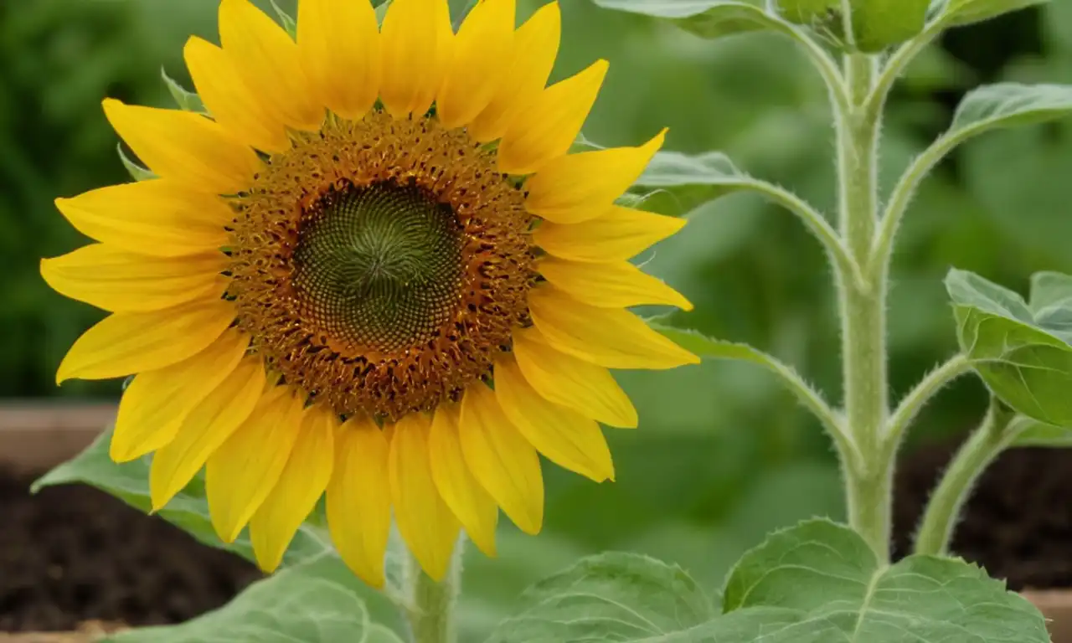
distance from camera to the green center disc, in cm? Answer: About 58 centimetres
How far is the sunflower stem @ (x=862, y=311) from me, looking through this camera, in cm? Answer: About 63 centimetres
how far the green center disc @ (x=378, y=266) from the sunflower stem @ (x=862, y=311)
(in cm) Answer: About 16 centimetres
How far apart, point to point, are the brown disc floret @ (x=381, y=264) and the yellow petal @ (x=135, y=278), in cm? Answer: About 7 centimetres
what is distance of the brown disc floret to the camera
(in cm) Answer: About 58 centimetres
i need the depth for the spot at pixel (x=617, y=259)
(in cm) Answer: About 55 centimetres
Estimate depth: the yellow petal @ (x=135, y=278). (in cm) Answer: About 56 centimetres
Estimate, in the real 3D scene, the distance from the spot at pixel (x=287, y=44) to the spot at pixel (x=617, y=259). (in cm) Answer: About 11 centimetres
